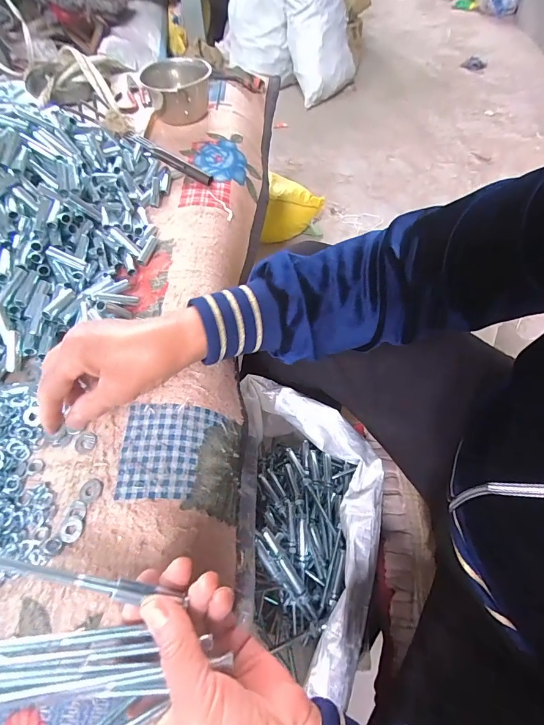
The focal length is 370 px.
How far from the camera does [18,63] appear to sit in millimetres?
2033

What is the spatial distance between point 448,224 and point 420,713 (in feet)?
1.269

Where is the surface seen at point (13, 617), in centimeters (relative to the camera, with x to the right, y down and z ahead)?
(-18.5, 18.2, 26.1)

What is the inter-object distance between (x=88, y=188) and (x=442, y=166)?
1517 mm

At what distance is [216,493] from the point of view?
0.319 m

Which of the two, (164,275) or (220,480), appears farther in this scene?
(164,275)

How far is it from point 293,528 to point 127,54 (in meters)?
2.367

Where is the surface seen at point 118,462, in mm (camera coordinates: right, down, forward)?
(-131, 86, 314)

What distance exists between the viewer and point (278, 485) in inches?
20.25

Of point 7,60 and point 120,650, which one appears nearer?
point 120,650

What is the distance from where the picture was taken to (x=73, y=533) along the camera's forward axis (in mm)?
287

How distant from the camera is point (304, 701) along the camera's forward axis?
20.6 centimetres

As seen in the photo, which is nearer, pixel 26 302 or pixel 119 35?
pixel 26 302

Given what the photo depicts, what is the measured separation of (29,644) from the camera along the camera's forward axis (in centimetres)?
19.8

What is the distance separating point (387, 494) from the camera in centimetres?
47.7

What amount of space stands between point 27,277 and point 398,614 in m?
0.549

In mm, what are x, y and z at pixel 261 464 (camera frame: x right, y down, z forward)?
(-15, 156, 561)

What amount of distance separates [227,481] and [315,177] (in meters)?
1.494

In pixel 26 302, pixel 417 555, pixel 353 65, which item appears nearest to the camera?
pixel 26 302

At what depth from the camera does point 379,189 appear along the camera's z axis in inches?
57.28

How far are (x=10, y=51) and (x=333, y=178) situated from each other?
6.536ft

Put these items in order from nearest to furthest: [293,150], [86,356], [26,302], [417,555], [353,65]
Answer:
[86,356] < [26,302] < [417,555] < [293,150] < [353,65]

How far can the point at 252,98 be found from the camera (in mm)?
728
